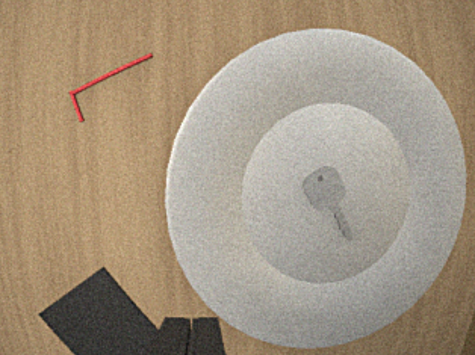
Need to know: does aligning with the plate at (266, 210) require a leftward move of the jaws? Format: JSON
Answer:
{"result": false}
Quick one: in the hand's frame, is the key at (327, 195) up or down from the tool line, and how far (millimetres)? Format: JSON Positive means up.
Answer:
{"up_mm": 31}
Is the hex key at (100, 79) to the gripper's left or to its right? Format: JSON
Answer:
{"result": "left"}
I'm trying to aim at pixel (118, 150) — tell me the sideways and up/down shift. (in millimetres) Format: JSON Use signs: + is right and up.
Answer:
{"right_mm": -58, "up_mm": 60}
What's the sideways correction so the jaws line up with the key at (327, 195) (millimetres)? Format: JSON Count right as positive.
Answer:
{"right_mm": 82}
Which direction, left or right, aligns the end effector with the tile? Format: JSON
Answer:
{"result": "left"}
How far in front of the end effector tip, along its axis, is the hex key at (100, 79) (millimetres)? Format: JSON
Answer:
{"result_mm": 113}
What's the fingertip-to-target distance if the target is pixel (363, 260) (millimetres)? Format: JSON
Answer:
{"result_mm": 163}
